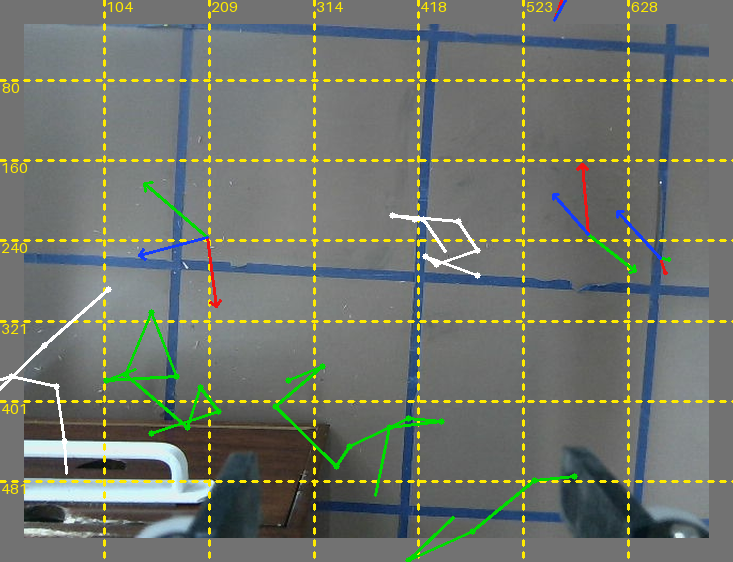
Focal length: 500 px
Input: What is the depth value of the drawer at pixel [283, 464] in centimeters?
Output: 41.3 centimetres
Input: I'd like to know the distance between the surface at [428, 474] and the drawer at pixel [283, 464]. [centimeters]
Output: 16.7 centimetres
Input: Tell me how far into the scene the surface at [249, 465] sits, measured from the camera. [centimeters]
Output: 13.7 centimetres
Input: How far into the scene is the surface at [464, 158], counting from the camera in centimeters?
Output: 49.5 centimetres
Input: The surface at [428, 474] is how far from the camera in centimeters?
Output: 50.7 centimetres
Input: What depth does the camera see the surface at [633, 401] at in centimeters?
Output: 50.4 centimetres
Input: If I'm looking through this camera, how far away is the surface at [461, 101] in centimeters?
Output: 49.3 centimetres
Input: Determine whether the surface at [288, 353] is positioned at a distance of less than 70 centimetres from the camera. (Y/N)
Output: Y
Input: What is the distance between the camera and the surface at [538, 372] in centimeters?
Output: 50.3 centimetres
